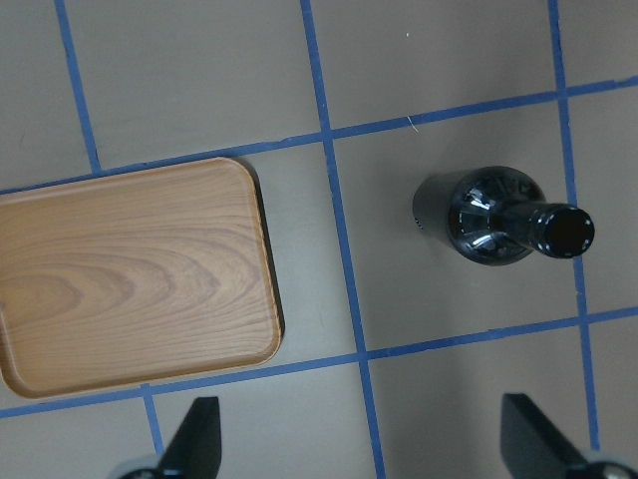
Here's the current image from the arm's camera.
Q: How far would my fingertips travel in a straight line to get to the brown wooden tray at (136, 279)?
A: 0.40 m
